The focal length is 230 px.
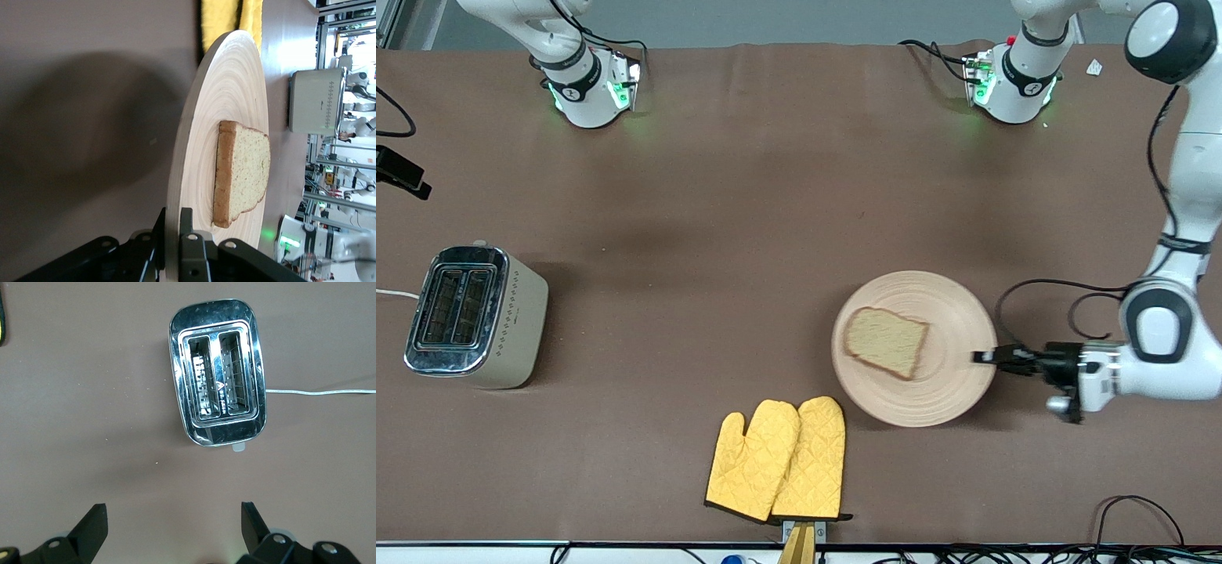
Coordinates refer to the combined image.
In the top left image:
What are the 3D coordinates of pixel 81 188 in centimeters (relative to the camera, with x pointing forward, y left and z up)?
(21.8, 10.4, -4.3)

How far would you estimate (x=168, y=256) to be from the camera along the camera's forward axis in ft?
0.41

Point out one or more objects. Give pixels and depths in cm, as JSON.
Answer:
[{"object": "bread", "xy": [247, 170], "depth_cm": 25.7}, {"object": "plate", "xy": [217, 89], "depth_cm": 21.2}]

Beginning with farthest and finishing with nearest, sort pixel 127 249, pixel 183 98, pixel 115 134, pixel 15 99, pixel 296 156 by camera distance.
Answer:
1. pixel 296 156
2. pixel 183 98
3. pixel 115 134
4. pixel 15 99
5. pixel 127 249

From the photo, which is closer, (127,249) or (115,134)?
(127,249)

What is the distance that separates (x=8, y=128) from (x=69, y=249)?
123 mm

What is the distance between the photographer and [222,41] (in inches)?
6.92

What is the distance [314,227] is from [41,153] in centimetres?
110.0

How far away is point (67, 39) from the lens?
0.19 m

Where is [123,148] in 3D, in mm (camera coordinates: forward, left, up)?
(254, 75, -6)

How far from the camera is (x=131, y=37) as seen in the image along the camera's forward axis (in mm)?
248

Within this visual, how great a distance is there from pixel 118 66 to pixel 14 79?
0.319 ft

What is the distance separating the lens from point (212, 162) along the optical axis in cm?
23.0

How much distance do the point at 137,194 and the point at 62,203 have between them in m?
0.09

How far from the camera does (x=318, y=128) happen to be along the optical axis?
2.916 feet

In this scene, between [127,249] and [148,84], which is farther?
[148,84]

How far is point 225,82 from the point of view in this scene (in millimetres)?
221

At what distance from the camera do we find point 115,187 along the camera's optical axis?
0.821ft
